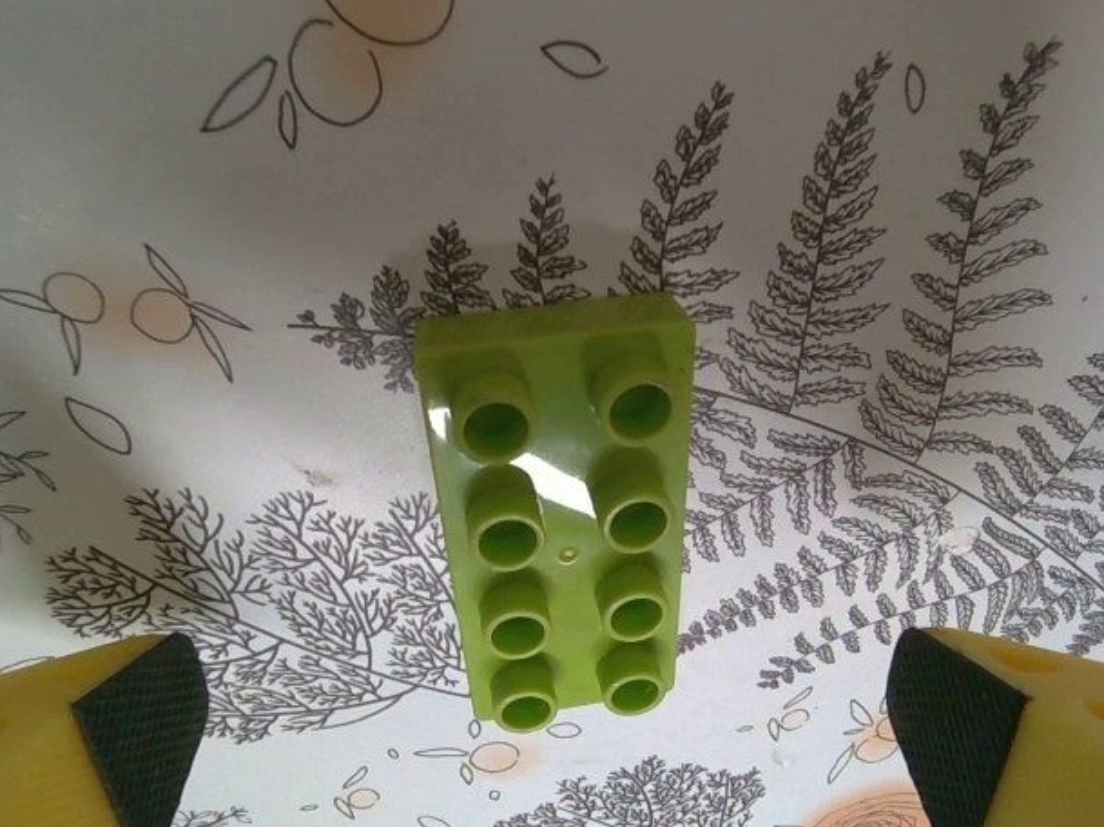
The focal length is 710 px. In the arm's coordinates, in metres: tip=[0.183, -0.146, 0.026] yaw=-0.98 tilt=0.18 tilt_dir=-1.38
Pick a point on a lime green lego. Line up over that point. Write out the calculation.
Lime green lego: at (559, 515)
Where the gripper would land: (540, 647)
Offset right in the image ≈ 0.003 m
Offset up in the image ≈ 0.019 m
Image right, in the arm's axes = (cos(yaw), sin(yaw)) = (cos(-0.98), sin(-0.98)) = (0.557, -0.830)
Image up, in the arm's axes = (-sin(yaw), cos(yaw)) = (0.830, 0.557)
Move = offset right × image right + offset up × image up = 0.003 × (0.557, -0.830) + 0.019 × (0.830, 0.557) = (0.017, 0.008) m
New position = tip + move = (0.183, -0.146) + (0.017, 0.008) = (0.200, -0.138) m
Distance to move = √(0.017² + 0.008²) = 0.019 m
Already lined up (within 0.02 m)? 0.019 < 0.02, so yes
